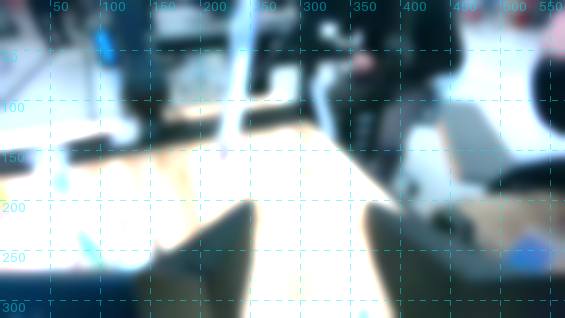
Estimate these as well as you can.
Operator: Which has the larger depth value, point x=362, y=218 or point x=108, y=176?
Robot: Between point x=362, y=218 and point x=108, y=176, the greater distance from the camera belongs to point x=108, y=176.
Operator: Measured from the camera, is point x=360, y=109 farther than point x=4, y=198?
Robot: yes
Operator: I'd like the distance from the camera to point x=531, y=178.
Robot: Point x=531, y=178 has a depth from the camera of 86.3 cm.
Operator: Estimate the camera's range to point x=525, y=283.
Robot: The z-distance from the camera to point x=525, y=283 is 4.4 cm.
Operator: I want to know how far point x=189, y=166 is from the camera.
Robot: From where the picture was taken, point x=189, y=166 is about 61.9 cm away.
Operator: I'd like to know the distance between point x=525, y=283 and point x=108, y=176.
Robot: The actual distance between point x=525, y=283 and point x=108, y=176 is close to 67.3 cm.
